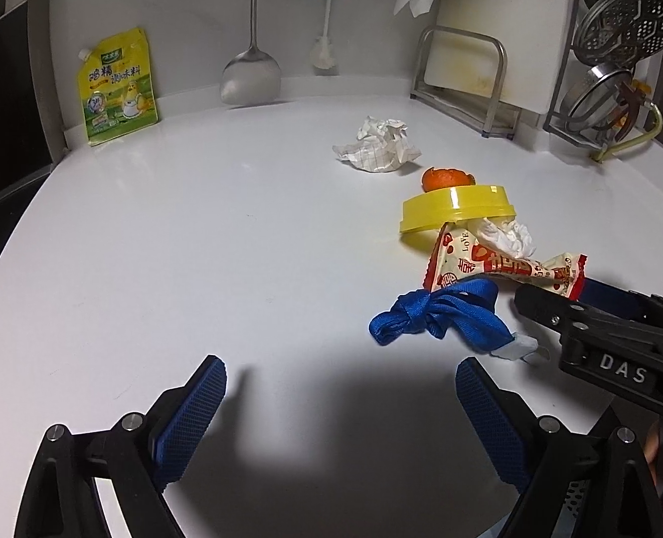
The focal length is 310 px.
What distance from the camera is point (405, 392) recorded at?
0.429ft

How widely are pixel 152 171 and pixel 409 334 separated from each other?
29.7 cm

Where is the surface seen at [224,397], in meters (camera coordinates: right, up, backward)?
(-0.048, -0.057, -0.124)

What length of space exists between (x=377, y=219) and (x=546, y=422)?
18.3 centimetres

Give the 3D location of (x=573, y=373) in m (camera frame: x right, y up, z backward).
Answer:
(0.096, -0.041, -0.089)

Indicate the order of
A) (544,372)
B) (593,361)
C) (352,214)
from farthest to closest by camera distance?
1. (352,214)
2. (544,372)
3. (593,361)

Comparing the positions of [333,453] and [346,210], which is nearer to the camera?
[333,453]

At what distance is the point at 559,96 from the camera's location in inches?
13.59

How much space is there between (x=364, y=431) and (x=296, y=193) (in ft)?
0.620

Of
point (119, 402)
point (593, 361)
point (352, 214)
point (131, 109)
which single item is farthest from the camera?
point (131, 109)

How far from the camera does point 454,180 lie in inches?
9.21

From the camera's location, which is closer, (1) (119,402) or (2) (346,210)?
(1) (119,402)

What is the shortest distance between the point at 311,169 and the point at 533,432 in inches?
10.49

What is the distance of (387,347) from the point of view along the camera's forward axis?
5.83 inches

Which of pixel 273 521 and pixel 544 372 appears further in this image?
pixel 544 372

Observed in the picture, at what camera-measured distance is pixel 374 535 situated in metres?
0.084

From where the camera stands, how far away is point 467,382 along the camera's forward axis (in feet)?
0.325

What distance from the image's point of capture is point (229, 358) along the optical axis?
0.138 meters

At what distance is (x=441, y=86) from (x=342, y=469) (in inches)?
23.23

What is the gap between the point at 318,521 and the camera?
0.290ft

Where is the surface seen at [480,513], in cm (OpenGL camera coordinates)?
(6.2, -10.3, -8.7)

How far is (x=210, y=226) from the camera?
0.689ft

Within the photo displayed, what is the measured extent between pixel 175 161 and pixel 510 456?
1.183 feet
